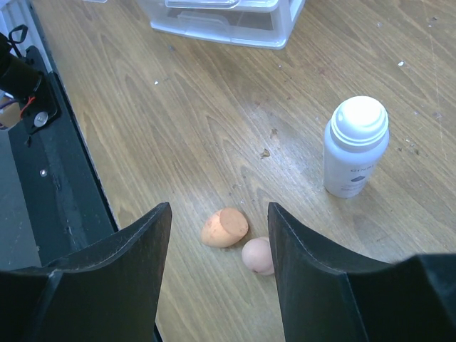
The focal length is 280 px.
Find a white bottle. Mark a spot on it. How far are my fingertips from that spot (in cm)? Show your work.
Where the fingertips would meet: at (218, 209), depth ≈ 14.9 cm
White bottle: at (357, 133), depth ≈ 16.8 cm
Ahead = object depth - fingertip depth = 16.8 - 14.9 = 1.9 cm
Right of the fingertips ≈ 8.3 cm
Down from the fingertips ≈ -4.3 cm
Straight-line distance = sqrt(ahead^2 + right^2 + down^2) = sqrt(1.9^2 + 8.3^2 + (-4.3)^2) = 9.5 cm
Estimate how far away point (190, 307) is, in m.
0.318
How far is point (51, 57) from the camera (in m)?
0.530
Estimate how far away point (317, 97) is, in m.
0.341
